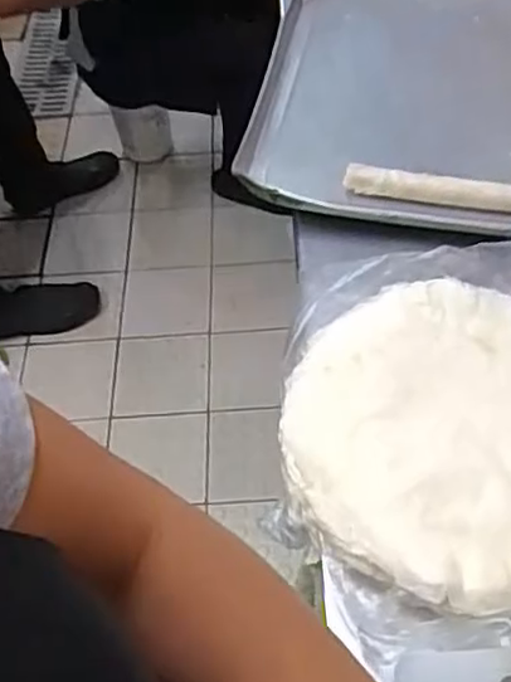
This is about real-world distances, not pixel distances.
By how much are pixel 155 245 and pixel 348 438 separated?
1.403 metres

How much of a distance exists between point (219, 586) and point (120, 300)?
4.790 ft

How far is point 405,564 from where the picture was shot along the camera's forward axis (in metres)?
0.505

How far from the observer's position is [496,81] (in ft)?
2.750

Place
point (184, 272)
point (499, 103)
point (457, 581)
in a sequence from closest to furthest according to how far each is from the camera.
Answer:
point (457, 581) → point (499, 103) → point (184, 272)

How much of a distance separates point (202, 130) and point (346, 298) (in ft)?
4.532

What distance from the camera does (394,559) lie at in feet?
1.662

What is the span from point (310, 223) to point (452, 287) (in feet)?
0.506

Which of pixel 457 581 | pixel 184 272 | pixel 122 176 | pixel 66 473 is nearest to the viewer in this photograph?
pixel 66 473

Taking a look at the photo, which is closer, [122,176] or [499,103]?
[499,103]

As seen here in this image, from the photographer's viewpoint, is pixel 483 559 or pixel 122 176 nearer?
pixel 483 559

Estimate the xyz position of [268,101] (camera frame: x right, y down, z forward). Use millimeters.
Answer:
(14, -256, 812)

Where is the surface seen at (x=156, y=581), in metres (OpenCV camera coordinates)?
(-0.042, 0.103, 0.332)

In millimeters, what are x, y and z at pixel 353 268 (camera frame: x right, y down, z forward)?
(83, -61, 645)

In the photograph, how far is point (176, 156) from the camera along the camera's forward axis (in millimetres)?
2016

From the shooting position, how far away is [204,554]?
0.343 m

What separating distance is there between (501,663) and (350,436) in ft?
0.584

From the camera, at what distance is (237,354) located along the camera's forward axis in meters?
1.657

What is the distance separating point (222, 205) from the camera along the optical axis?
1904mm

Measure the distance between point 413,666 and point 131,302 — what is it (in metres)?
1.367

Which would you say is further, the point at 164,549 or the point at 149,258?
the point at 149,258

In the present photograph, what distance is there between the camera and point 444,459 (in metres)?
0.542

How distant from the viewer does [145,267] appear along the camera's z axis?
1.841m
